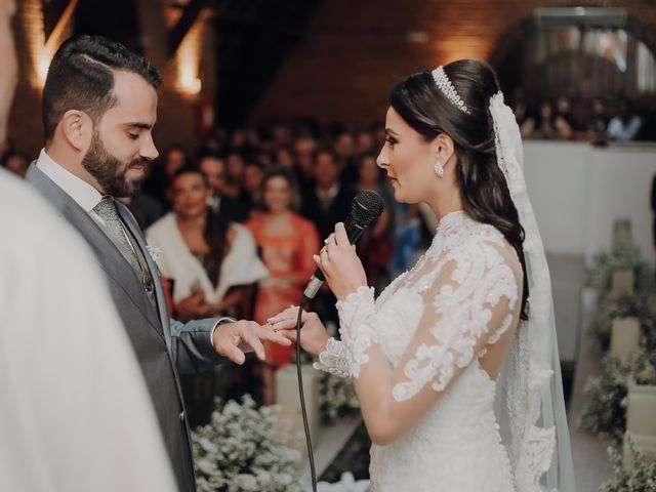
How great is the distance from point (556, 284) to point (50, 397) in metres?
9.09

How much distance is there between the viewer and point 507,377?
240 centimetres

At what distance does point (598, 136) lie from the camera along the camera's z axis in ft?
44.2

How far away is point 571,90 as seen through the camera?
54.2 ft

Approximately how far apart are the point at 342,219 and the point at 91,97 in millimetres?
5015

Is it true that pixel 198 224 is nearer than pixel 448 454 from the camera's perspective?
No

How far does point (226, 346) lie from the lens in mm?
2242

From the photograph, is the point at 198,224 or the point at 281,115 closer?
the point at 198,224

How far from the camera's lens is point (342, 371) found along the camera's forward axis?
239cm

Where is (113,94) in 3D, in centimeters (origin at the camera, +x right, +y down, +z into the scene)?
(-47, -33, 208)

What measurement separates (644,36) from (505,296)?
49.0 feet

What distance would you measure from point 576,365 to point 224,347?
5.04 metres

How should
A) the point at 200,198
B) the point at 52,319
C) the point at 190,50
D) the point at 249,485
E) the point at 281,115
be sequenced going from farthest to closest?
1. the point at 281,115
2. the point at 190,50
3. the point at 200,198
4. the point at 249,485
5. the point at 52,319

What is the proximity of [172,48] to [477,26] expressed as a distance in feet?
20.0

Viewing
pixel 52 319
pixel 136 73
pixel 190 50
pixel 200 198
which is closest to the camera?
pixel 52 319

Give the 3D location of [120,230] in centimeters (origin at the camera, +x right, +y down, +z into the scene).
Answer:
(-47, -4, 217)

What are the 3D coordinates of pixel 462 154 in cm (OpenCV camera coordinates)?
(31, -21, 216)

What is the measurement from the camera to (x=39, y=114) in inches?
368

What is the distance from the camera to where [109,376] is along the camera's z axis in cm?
75

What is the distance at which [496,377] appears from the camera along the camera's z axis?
7.17 feet

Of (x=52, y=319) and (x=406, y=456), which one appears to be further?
(x=406, y=456)

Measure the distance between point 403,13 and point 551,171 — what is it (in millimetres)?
5852

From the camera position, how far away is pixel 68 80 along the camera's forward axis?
2.08 meters
